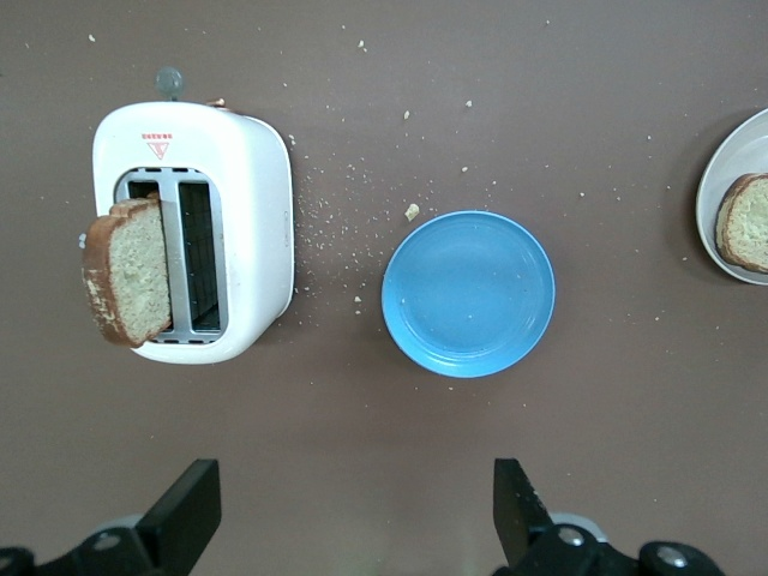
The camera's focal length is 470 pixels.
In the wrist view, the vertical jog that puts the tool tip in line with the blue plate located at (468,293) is 3 centimetres up.
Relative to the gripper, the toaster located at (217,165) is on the left.
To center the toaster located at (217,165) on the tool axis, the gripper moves 13 centimetres left and 15 centimetres up.
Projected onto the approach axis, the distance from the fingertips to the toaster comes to 22 centimetres.
